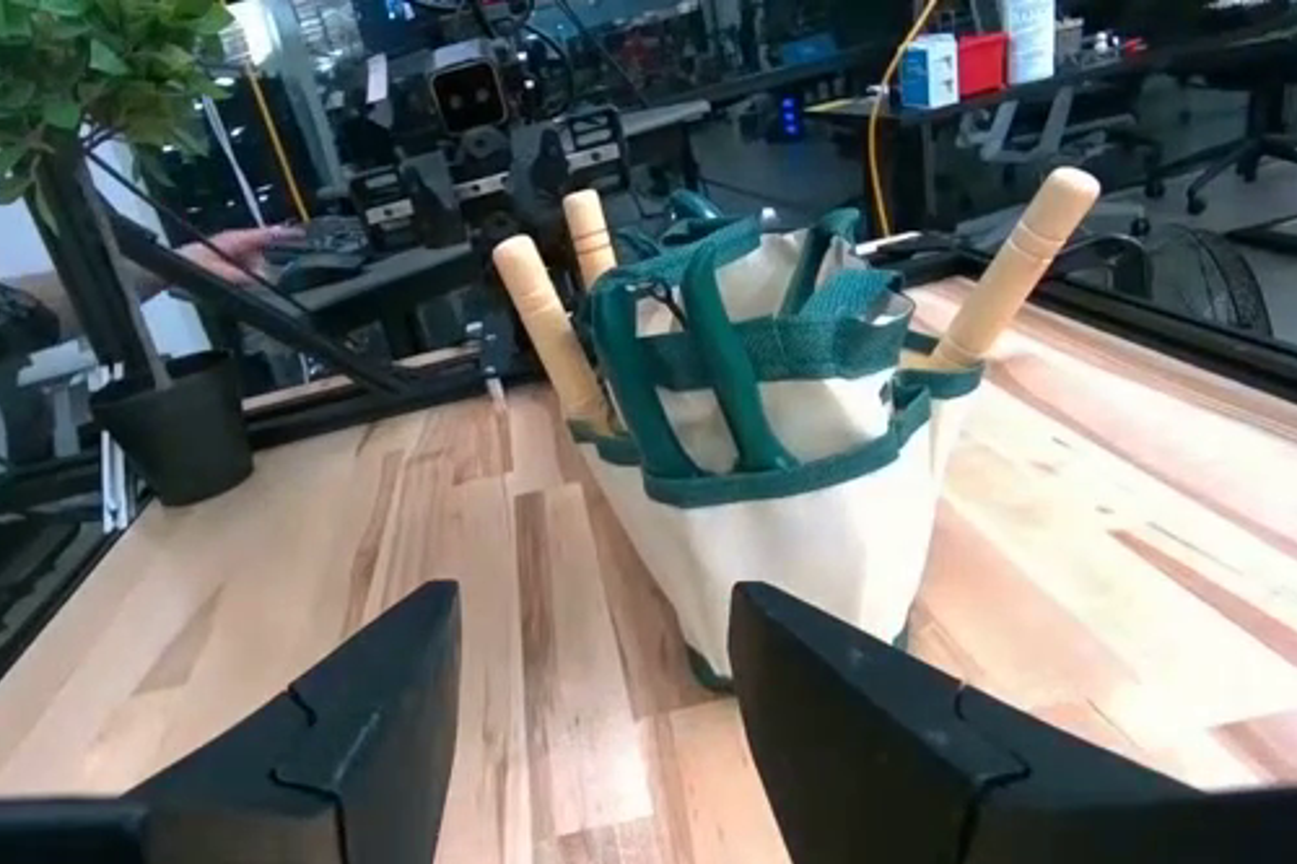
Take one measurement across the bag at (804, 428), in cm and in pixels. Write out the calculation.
True span ≈ 12.4 cm
Opposite edges: (624, 523), (920, 368)
Span in the image = √((920 − 624)² + (523 − 368)²) = 334 px
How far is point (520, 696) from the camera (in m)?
0.354
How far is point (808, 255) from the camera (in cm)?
28.7
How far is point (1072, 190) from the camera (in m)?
0.277
